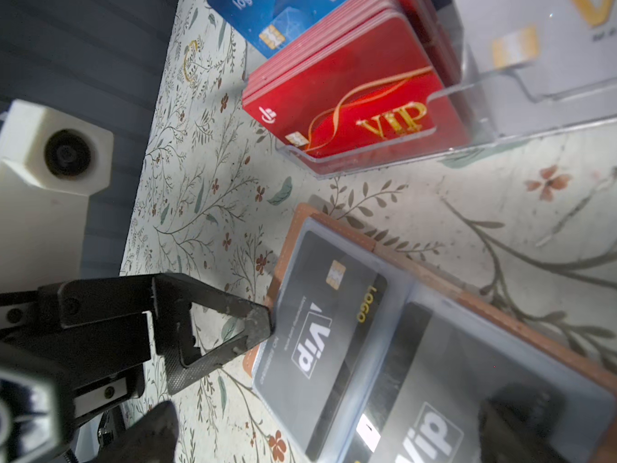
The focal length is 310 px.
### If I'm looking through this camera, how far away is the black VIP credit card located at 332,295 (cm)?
14.1 cm

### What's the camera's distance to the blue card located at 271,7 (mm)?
125 mm

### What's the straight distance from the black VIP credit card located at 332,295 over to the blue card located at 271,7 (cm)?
11.6 cm

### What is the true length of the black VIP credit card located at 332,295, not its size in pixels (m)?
0.087 m

